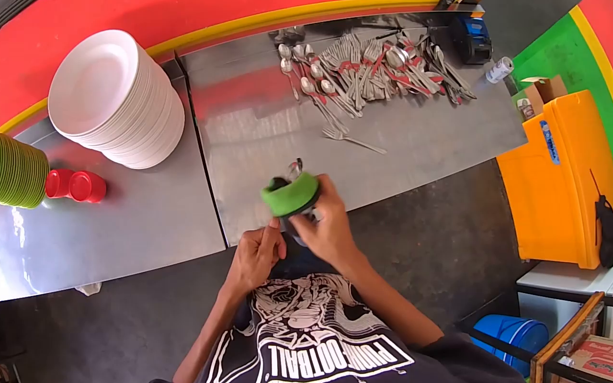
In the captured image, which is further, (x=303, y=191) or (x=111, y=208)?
(x=111, y=208)

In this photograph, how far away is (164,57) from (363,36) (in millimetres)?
542

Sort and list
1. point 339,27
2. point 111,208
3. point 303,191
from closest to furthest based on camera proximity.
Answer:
point 303,191, point 111,208, point 339,27

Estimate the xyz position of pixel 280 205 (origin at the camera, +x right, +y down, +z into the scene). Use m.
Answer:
(-0.034, 0.018, 0.379)

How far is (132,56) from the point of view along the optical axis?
416mm

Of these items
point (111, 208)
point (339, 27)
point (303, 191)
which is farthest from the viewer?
point (339, 27)

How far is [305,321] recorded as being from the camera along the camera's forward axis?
1.158 ft

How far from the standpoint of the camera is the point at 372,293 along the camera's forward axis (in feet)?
1.306

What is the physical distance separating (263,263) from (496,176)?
181.7cm

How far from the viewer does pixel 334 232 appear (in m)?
0.393

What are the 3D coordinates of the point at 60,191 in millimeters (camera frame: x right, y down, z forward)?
(-588, 8, 519)

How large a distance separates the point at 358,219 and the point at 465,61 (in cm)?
96.5

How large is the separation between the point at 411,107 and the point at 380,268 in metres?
0.954

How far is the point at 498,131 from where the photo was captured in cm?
79.6

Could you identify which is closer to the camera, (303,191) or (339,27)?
(303,191)

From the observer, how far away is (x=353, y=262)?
1.325 ft

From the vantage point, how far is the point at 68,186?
522 mm

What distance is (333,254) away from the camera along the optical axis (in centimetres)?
40.0

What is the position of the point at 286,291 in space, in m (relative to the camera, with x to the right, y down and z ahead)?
(-0.032, 0.162, 0.454)

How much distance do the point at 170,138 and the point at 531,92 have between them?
2026 millimetres

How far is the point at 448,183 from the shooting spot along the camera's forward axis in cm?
158.6

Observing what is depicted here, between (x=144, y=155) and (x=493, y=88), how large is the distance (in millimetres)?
1043
